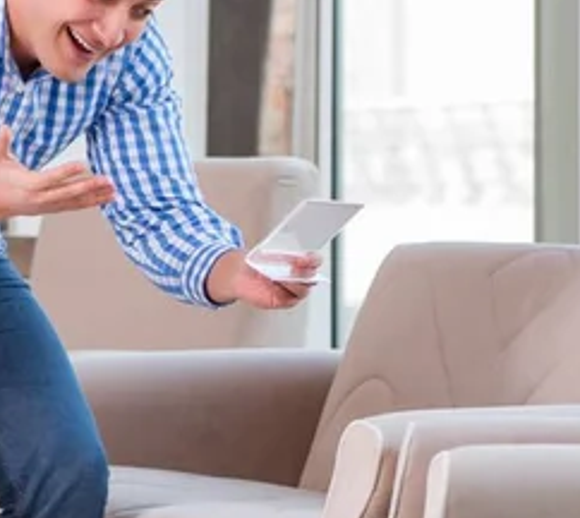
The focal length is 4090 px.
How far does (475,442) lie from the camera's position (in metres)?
4.07

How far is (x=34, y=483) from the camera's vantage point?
4.81 metres

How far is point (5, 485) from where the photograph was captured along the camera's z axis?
4.85m

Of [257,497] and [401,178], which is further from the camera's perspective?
[401,178]

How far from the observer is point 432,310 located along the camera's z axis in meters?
5.55

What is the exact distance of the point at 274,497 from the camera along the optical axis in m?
5.19

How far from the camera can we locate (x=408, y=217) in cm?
1028

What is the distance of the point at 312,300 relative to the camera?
952 cm

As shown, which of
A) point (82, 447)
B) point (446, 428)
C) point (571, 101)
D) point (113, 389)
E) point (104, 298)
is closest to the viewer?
point (446, 428)

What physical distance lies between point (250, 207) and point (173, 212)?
80.9 inches

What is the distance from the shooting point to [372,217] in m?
10.4

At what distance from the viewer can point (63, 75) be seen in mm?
4675

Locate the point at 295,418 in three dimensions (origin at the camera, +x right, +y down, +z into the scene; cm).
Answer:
(1, 23, 602)

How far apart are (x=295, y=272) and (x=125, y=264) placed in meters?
2.76

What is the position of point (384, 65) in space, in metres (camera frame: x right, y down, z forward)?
(0.24, -0.48, 10.28)

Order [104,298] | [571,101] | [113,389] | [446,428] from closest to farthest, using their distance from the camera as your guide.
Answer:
1. [446,428]
2. [113,389]
3. [104,298]
4. [571,101]

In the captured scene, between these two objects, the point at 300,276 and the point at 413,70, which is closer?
the point at 300,276

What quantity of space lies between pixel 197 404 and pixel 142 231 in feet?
3.24

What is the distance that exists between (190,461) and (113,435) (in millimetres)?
126

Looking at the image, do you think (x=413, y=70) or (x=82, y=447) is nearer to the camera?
(x=82, y=447)

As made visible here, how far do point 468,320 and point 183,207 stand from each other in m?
0.60

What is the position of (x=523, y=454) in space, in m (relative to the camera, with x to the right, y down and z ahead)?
(0.20, 0.17, 3.48)

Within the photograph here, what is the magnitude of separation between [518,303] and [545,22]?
12.2 feet
